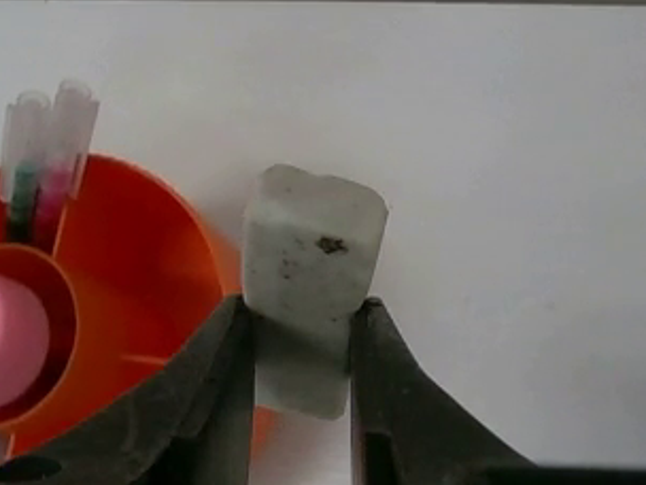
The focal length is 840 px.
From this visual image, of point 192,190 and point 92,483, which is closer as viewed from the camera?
point 92,483

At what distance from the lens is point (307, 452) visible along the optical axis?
3.24 inches

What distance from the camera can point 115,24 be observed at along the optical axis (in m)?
0.445

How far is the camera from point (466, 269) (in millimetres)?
370

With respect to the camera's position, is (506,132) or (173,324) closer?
(173,324)

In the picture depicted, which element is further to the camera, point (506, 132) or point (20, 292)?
point (506, 132)

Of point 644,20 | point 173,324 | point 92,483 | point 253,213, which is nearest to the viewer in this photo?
point 92,483

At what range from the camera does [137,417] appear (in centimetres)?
9.2

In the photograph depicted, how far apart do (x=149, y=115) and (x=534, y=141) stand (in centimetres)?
19.2

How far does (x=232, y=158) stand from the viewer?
1.342 ft

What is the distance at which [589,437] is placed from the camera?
34.0cm

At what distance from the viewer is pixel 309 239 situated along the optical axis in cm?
12.5

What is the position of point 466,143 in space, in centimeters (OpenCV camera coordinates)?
(6.7, -4.6, 38.5)

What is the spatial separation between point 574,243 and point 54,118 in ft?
0.723

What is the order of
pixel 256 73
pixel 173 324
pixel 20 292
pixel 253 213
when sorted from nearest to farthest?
pixel 253 213
pixel 20 292
pixel 173 324
pixel 256 73

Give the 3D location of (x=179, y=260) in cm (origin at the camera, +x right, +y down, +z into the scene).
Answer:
(-6.3, 0.8, 36.9)

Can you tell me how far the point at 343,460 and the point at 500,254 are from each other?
0.298m

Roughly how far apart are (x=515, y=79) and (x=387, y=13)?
0.073 metres

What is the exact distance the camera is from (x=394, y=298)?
373 mm

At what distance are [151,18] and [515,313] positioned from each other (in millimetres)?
244

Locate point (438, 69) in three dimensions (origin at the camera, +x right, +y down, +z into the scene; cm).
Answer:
(5.6, -8.3, 39.8)

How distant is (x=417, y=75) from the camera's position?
399mm
